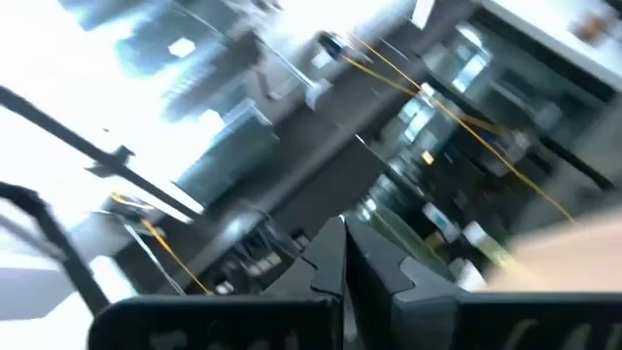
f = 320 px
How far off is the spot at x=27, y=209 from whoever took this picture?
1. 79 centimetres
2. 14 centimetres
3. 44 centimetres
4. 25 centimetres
1.
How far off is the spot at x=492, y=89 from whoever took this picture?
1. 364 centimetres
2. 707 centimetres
1.
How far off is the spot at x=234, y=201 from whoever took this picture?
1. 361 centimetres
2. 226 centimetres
1.
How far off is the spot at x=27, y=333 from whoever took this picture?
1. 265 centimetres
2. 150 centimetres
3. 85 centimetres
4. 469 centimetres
1.
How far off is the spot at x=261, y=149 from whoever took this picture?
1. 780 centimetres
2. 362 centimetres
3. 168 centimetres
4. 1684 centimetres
2.
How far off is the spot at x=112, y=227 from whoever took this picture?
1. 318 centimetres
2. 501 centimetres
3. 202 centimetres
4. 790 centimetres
1.
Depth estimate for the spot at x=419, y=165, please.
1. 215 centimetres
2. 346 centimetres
2.
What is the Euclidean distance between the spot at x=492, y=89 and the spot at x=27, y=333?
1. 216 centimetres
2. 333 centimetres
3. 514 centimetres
3.
